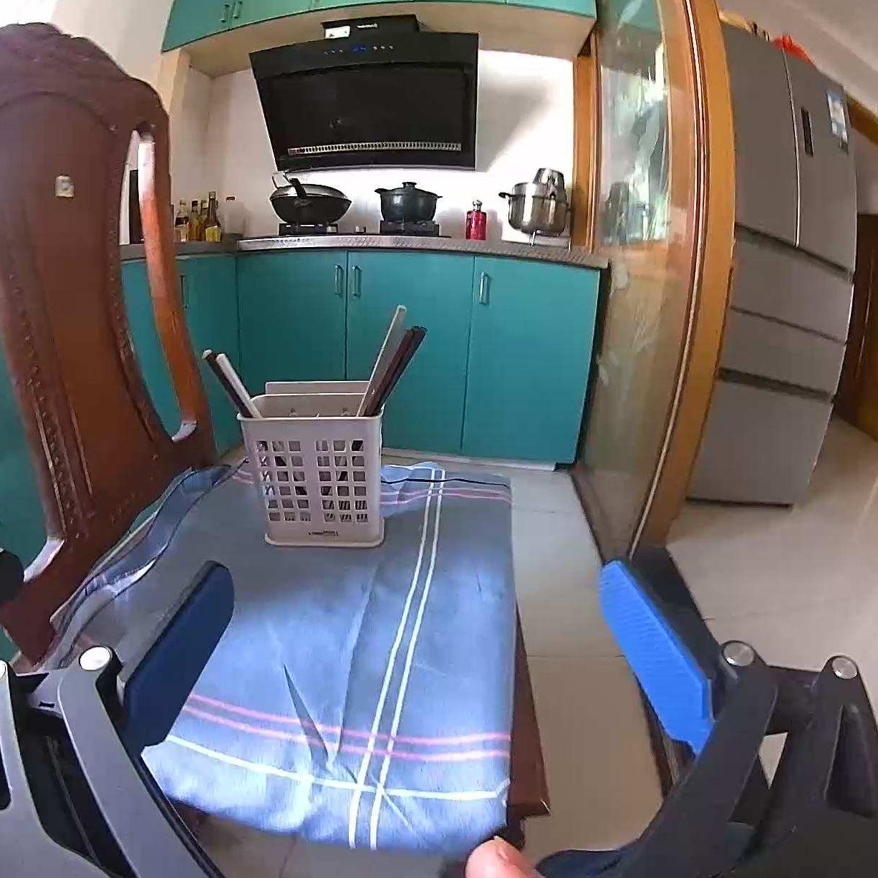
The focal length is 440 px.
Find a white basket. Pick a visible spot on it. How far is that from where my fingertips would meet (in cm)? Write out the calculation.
Where the fingertips would meet: at (423, 560), depth ≈ 12.9 cm
White basket: at (316, 455), depth ≈ 42.5 cm
Forward = object depth − fingertip depth = 42.5 − 12.9 = 29.6 cm
Right of the fingertips ≈ -10.2 cm
Down from the fingertips ≈ -2.0 cm
Straight-line distance = √(forward² + right² + down²) = √(29.6² + (-10.2)² + (-2.0)²) = 31.4 cm
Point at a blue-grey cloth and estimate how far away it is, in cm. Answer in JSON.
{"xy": [348, 711], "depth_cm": 27.7}
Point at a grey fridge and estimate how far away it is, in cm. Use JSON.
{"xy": [774, 297], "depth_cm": 108.4}
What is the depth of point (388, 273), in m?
1.38
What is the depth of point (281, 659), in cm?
32.2
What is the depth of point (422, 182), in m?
1.67
